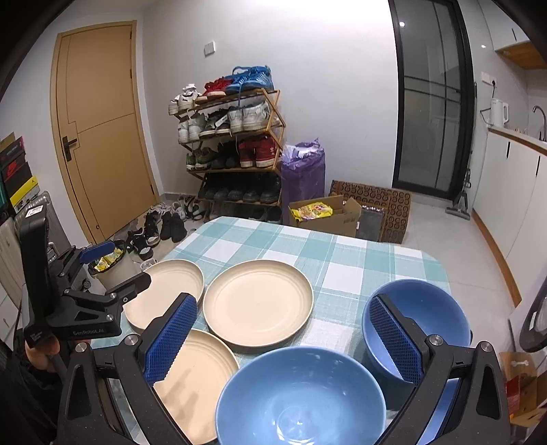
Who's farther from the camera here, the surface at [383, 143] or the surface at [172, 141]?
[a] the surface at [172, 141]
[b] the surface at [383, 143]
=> a
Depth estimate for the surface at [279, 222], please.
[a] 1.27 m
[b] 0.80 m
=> a
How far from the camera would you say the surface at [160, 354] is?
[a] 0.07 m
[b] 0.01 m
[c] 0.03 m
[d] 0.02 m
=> a
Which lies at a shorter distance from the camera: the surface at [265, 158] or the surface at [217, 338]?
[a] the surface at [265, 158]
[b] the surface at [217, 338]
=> b
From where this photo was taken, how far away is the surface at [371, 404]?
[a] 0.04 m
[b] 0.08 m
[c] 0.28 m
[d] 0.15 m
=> d
